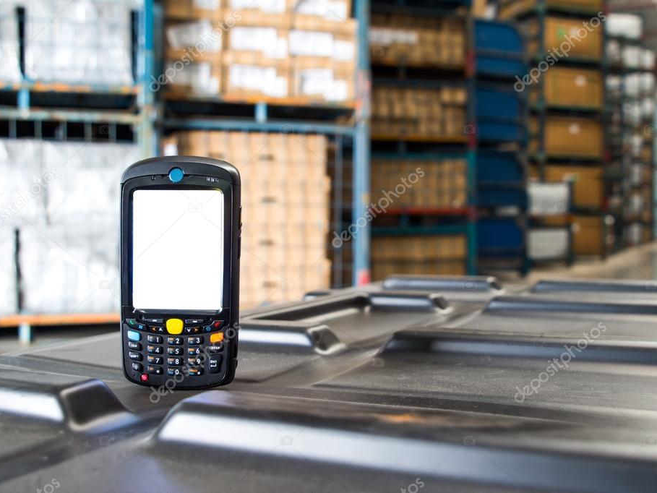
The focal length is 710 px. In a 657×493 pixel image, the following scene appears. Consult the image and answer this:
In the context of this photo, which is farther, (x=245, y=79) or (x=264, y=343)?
(x=245, y=79)

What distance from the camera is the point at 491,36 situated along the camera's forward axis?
24.3ft

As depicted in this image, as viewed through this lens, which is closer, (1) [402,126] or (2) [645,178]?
(1) [402,126]

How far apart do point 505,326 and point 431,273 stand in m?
5.20

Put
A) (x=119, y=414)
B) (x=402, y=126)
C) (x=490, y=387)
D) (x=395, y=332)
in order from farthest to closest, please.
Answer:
(x=402, y=126) > (x=395, y=332) > (x=490, y=387) > (x=119, y=414)

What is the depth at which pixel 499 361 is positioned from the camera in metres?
0.99

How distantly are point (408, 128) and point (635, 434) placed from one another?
19.8ft

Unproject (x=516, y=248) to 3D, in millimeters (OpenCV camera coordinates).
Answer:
(2126, 21, 7960)

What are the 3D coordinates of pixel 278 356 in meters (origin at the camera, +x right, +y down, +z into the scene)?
(-0.07, 0.17, 1.06)

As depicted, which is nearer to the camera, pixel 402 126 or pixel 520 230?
pixel 402 126

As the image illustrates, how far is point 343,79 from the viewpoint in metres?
4.64

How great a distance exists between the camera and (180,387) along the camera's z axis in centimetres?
82

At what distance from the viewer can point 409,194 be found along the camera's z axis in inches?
255

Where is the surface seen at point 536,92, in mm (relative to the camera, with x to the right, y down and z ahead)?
(2817, -2088, 9520)

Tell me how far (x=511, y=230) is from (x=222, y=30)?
4.61 meters

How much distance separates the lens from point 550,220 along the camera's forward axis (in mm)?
9385

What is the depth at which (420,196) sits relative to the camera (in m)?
6.54

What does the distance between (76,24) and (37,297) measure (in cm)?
160

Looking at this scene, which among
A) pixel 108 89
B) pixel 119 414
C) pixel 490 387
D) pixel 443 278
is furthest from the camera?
pixel 108 89

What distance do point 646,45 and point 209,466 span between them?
23530 mm

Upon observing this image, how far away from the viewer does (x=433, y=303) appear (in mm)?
1527

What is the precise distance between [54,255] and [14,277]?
25 centimetres

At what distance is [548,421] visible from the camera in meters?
0.62
